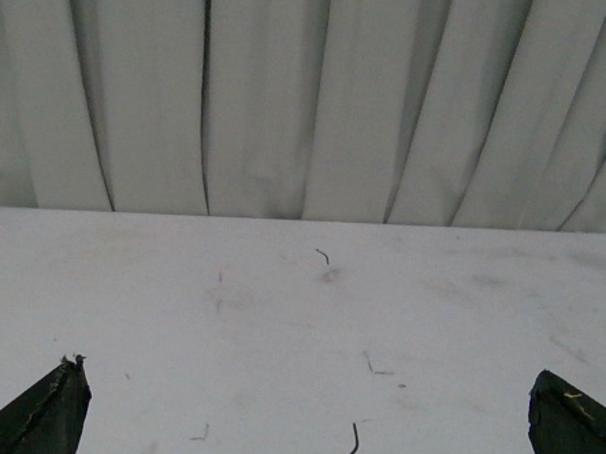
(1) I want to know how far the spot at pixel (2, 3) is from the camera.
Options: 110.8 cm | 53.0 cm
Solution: 53.0 cm
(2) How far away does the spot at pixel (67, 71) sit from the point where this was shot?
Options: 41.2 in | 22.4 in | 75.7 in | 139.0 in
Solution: 22.4 in
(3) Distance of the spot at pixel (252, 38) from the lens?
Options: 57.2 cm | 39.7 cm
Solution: 57.2 cm
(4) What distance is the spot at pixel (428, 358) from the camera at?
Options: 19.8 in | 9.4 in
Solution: 19.8 in
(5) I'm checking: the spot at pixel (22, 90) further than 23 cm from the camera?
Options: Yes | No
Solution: Yes
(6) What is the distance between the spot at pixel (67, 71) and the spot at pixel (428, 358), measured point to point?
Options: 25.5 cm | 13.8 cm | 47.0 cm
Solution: 47.0 cm
